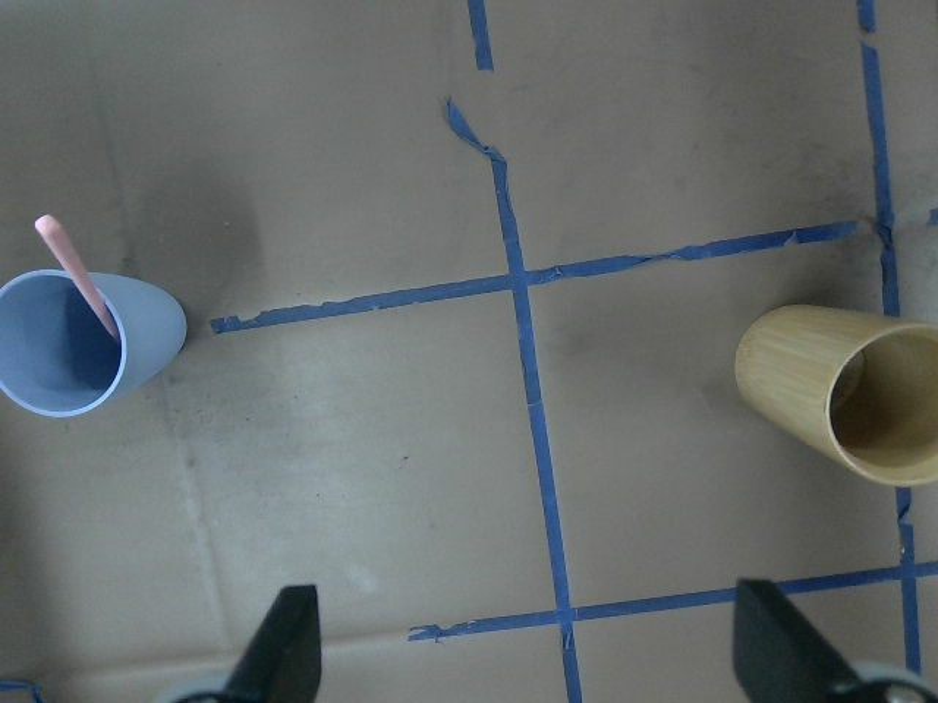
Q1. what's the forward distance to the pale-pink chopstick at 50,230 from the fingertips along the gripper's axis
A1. About 6.0 in, forward only.

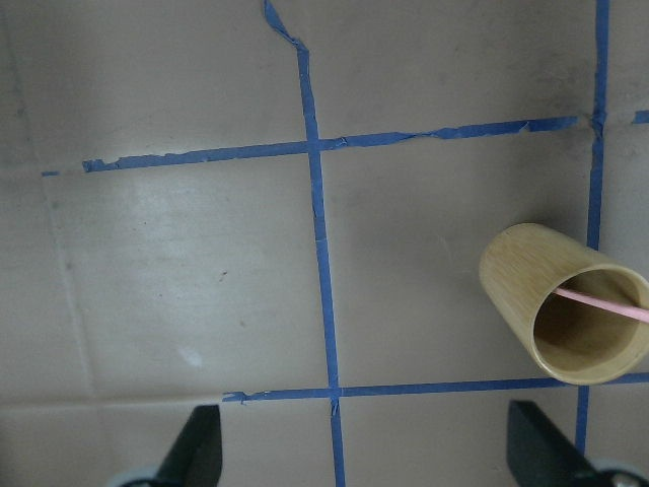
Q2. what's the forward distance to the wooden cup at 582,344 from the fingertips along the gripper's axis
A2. About 7.1 in, forward only.

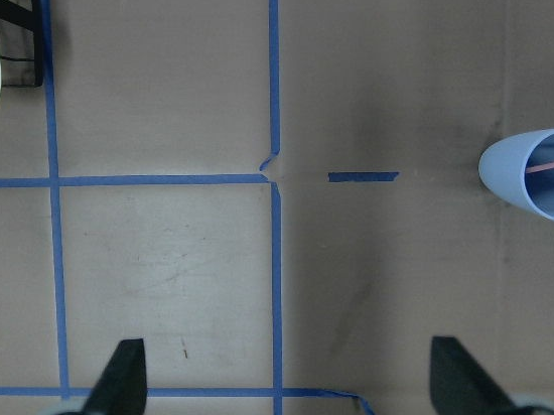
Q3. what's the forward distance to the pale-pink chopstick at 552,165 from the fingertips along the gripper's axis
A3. About 11.4 in, forward only.

